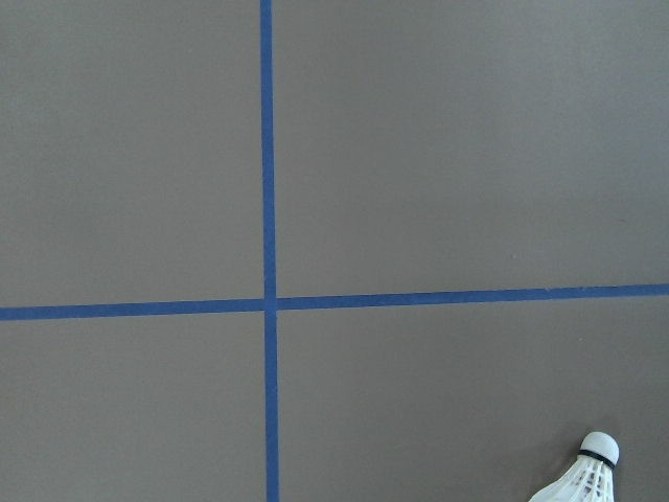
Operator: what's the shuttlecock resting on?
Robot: The shuttlecock is on the plain grey surface.
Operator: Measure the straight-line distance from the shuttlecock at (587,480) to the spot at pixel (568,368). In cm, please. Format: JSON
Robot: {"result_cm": 8.8}
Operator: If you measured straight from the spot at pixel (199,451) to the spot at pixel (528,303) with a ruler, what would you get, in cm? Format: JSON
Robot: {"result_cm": 29.8}
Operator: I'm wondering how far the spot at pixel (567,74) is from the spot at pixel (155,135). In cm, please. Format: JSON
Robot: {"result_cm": 36.7}
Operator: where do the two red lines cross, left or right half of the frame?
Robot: Left half, but they're blue.
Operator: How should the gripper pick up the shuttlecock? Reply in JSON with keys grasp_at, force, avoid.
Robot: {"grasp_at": "rounded tip", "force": "light", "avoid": "crushing the skirt"}
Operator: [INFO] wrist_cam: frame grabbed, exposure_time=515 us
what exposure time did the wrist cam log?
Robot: 515 us
